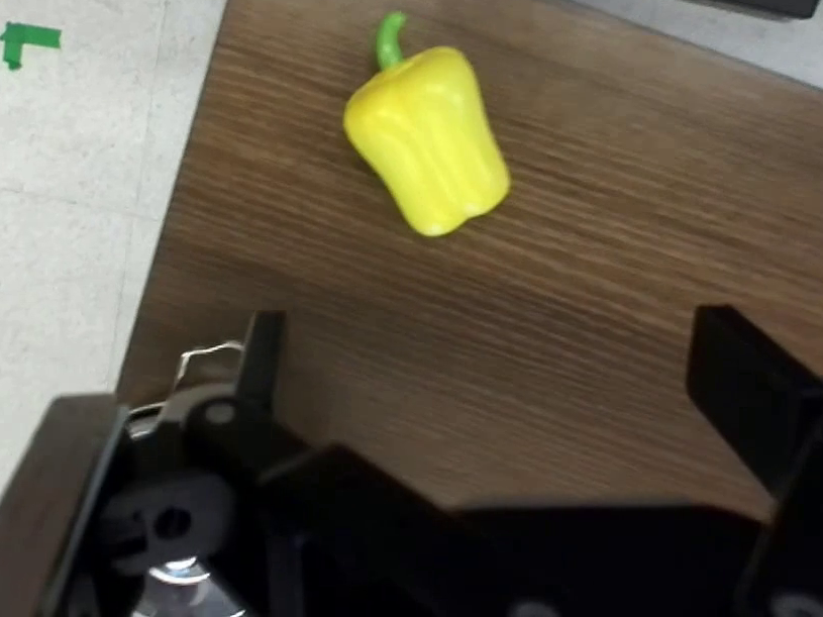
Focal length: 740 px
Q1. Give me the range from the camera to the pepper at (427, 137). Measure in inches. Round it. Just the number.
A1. 9

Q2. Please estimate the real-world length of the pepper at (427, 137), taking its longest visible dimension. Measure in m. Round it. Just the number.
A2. 0.06

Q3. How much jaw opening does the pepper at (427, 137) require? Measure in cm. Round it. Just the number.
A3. 4

